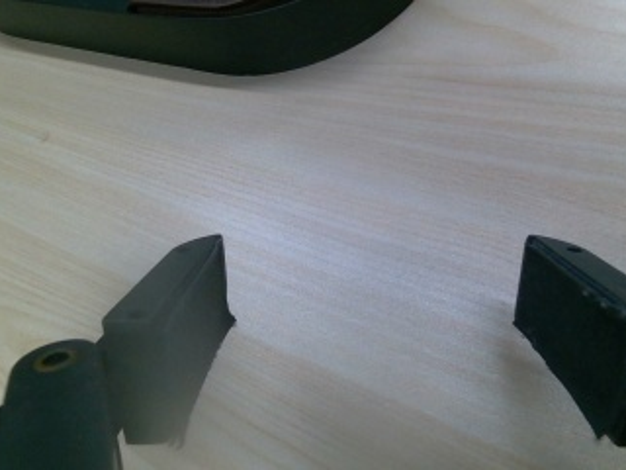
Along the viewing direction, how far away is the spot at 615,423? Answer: approximately 67 mm
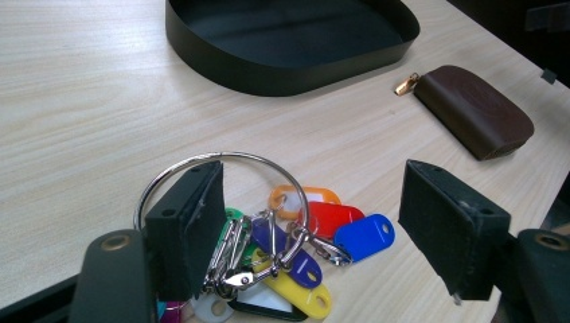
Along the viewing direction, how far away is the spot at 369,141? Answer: approximately 238 mm
